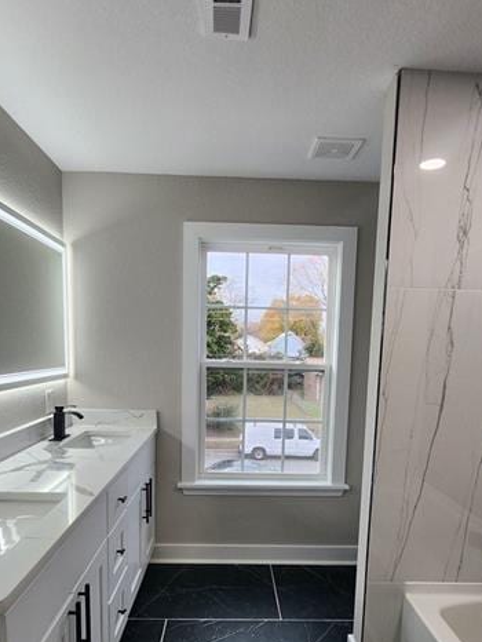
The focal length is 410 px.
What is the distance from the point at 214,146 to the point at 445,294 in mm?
1400

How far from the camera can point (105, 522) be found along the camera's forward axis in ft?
4.80

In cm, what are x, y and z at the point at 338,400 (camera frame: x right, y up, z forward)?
(62, -54, 262)

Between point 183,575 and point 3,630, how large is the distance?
1821mm

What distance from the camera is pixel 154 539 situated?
98.1 inches

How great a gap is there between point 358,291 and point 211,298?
3.07ft

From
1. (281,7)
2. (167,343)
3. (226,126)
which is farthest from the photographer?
(167,343)

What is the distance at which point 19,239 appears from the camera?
6.87ft

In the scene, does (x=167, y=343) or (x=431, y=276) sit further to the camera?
(x=167, y=343)

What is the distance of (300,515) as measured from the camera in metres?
2.54

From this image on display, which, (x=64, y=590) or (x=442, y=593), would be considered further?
(x=442, y=593)

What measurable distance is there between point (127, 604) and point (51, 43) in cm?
230

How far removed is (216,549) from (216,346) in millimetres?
1327

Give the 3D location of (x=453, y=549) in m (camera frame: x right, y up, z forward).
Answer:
(0.88, -0.96, 1.58)

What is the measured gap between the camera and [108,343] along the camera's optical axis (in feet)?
8.62

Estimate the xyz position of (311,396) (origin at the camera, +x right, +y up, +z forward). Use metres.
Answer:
(0.47, -0.53, 2.71)

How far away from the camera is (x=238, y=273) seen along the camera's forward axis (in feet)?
9.04

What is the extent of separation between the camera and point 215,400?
8.82 ft

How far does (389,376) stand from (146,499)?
149cm

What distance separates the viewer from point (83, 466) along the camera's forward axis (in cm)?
166

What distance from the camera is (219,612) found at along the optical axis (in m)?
1.97

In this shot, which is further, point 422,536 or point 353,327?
point 353,327

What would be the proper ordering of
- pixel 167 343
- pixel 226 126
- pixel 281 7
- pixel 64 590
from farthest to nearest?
pixel 167 343, pixel 226 126, pixel 281 7, pixel 64 590
